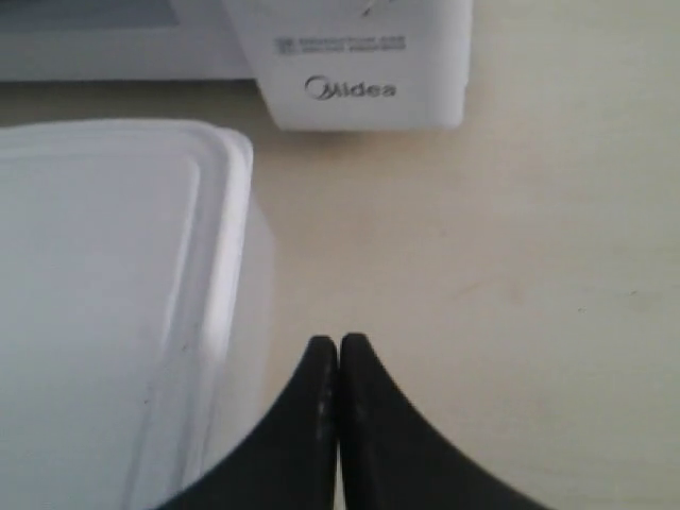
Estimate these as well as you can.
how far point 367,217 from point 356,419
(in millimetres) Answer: ~154 mm.
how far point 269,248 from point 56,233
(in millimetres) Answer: ~85 mm.
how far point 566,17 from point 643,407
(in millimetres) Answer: ~201 mm.
